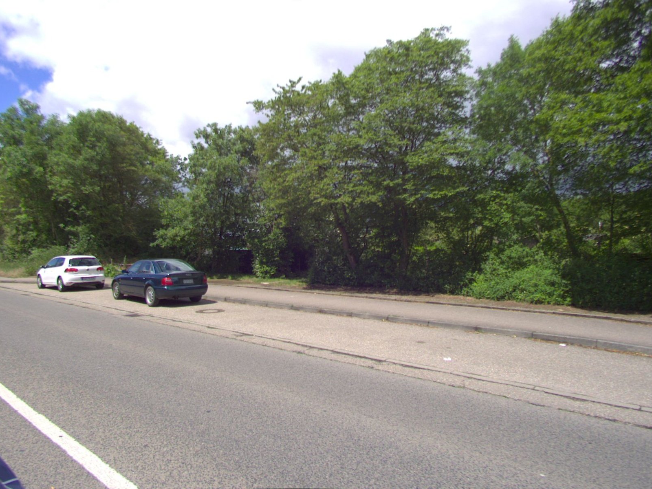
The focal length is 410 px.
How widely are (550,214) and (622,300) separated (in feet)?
13.1

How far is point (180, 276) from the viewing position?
11892mm

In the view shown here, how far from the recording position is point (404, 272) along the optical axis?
65.2 ft

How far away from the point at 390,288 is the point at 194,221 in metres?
14.2

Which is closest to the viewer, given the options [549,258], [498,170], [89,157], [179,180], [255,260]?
[549,258]

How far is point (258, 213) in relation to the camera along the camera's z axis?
31.1 meters

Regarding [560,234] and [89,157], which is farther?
[89,157]

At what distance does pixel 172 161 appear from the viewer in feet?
129

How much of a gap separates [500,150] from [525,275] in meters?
5.11

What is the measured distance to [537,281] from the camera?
52.6 ft

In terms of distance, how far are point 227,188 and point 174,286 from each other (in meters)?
21.9

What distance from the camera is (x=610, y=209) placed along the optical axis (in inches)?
704

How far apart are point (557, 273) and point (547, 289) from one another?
68 centimetres

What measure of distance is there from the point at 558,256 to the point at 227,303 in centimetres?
1393

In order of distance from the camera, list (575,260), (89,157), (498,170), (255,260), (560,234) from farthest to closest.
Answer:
(255,260) → (89,157) → (498,170) → (560,234) → (575,260)

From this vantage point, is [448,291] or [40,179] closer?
[448,291]

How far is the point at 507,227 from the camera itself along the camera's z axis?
17686 mm

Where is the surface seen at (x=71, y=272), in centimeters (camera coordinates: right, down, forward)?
(-1056, 114, 1618)

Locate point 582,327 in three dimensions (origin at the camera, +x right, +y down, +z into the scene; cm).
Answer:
(486, 154, 807)

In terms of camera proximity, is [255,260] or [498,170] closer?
[498,170]

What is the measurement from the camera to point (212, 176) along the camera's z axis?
25517 millimetres

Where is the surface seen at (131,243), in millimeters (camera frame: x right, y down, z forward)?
(-14488, -93, 29348)

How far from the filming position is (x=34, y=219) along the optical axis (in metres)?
29.9
